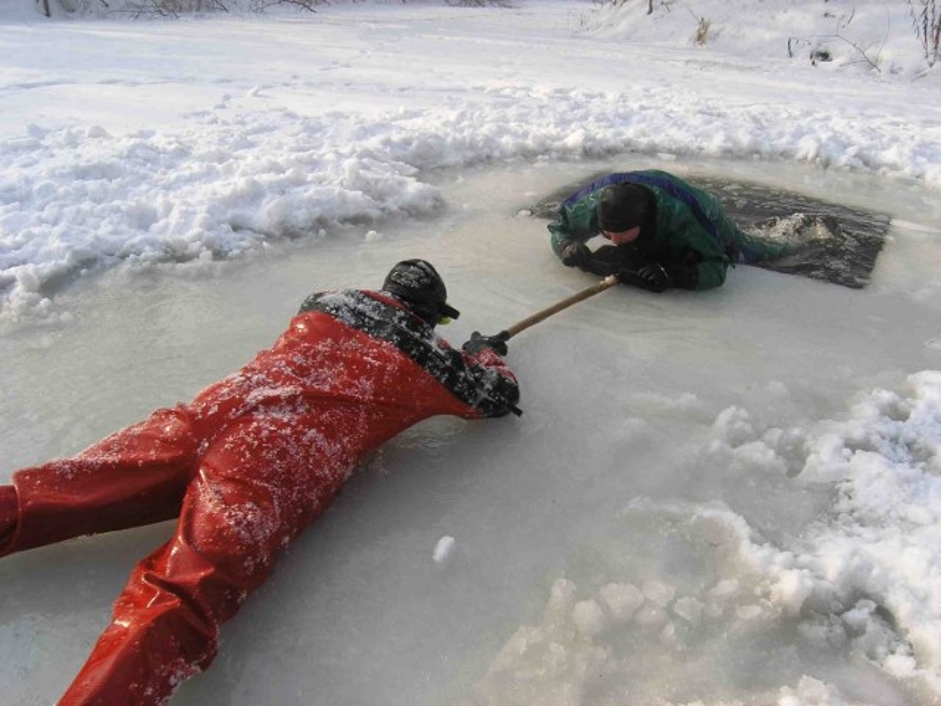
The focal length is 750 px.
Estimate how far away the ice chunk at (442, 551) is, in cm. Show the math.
Opposite edges: (450, 535), (435, 563)
True span ≈ 8.3 cm
Span in pixels = √((450 - 435)² + (563 - 535)²) = 32 px
Distance = focal length · true span / span in pixels = 750 · 8.3 / 32 = 194.5 cm
